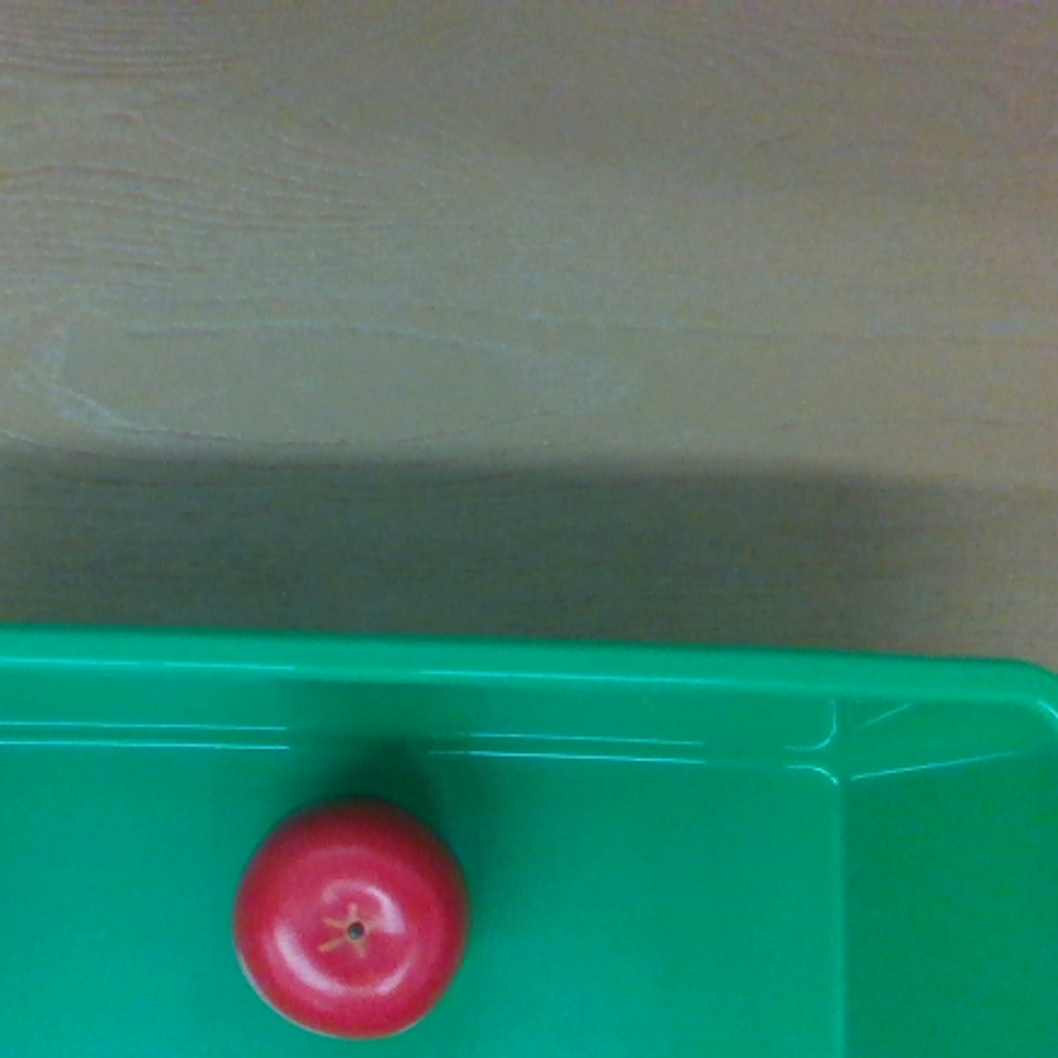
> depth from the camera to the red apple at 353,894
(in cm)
approx. 45 centimeters
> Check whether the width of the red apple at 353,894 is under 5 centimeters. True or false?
false
